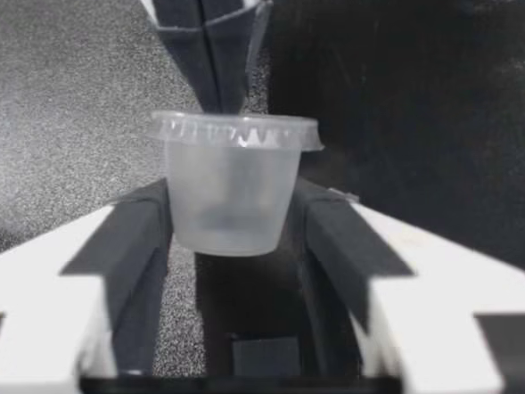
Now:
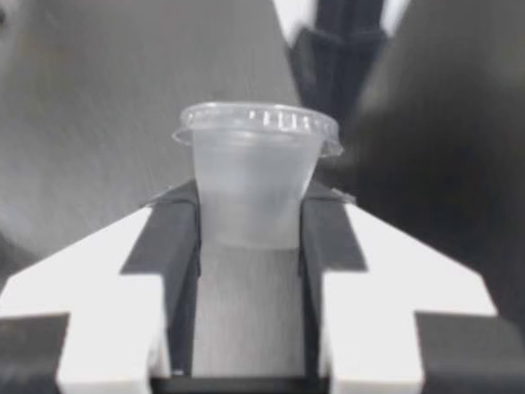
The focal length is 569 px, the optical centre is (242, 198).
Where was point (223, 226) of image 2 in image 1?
moved
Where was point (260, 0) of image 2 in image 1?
out of view
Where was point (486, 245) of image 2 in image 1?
[504, 49]
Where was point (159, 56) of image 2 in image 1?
out of view
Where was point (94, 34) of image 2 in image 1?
out of view
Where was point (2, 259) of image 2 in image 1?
out of view
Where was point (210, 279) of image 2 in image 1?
[127, 176]
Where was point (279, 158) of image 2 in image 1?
moved
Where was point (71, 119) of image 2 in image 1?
out of view
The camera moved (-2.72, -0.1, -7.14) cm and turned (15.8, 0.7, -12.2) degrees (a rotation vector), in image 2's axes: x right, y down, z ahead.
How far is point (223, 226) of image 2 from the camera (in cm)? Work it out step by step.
In image 1: it moved, so can't triangulate
Depth: about 10.5 cm
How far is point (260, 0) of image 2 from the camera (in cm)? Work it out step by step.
In image 1: out of view, so can't triangulate
Depth: about 33.4 cm
